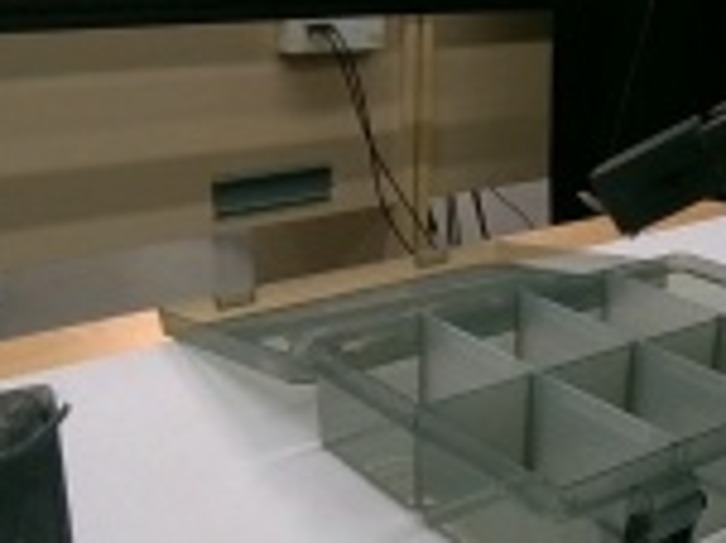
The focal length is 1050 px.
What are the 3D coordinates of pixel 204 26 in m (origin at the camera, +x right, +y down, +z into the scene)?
(-0.213, -0.332, 1.485)

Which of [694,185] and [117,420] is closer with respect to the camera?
[694,185]

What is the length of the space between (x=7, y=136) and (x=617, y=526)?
1.260 metres

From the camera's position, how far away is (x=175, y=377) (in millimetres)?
440

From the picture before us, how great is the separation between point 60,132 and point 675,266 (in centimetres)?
113.2

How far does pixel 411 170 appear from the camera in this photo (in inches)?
68.33

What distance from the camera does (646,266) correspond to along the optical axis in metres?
0.452

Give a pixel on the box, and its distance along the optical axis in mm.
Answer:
(588,434), 319 mm

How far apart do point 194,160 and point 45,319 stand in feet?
2.234

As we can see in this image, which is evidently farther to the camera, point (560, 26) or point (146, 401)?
point (560, 26)

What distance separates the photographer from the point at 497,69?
173.8 centimetres

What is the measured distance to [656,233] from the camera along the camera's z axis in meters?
0.644

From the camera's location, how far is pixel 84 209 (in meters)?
1.491

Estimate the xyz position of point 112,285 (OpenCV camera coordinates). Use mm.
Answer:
(-512, 34, 2218)

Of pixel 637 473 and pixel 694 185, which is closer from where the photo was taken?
pixel 637 473

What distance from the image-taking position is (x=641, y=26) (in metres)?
1.549

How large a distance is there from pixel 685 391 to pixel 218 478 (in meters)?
0.163

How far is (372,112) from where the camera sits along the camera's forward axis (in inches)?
65.66
